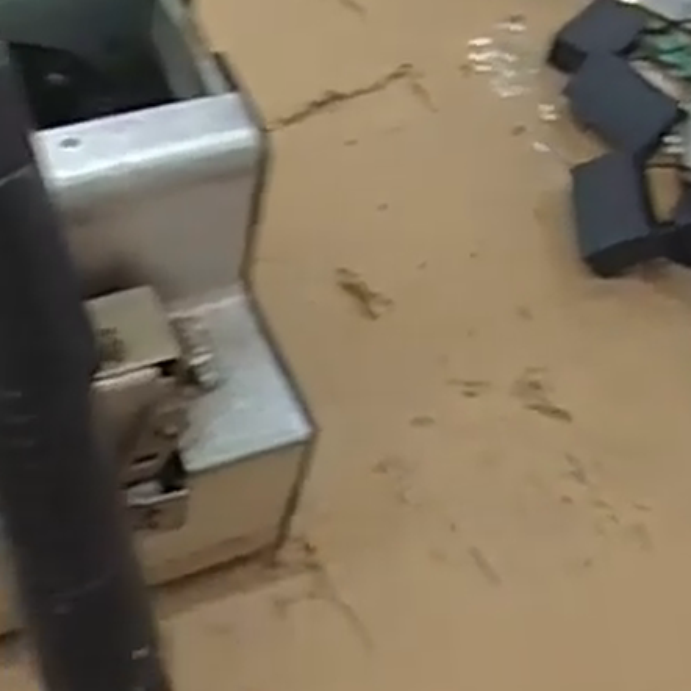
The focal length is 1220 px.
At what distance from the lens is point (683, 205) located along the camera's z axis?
20.19 inches

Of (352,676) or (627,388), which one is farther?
(627,388)

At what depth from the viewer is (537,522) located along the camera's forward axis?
0.453 meters

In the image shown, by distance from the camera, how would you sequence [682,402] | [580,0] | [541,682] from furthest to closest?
[580,0] > [682,402] > [541,682]

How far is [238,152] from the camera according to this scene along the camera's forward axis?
337 mm

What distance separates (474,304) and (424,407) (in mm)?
51

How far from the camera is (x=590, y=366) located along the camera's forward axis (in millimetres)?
491

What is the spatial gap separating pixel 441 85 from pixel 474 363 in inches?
5.77

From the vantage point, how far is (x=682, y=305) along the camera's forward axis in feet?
1.697

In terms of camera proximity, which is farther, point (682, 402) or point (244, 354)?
point (682, 402)

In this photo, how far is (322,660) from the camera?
408 mm

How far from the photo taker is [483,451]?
1.532ft

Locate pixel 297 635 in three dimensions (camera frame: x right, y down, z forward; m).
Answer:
(-0.016, 0.092, 0.410)

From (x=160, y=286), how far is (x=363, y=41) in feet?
0.810

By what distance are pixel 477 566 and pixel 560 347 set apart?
10.0 centimetres

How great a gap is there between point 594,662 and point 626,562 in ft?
0.134

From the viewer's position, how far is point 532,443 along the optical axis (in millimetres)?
472

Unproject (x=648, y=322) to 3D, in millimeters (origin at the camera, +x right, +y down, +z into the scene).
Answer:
(119, -10, 507)

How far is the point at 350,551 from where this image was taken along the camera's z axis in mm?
432

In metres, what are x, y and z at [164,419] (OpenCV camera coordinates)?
(-0.051, 0.021, 0.343)

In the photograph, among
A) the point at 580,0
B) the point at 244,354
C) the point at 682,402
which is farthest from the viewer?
the point at 580,0
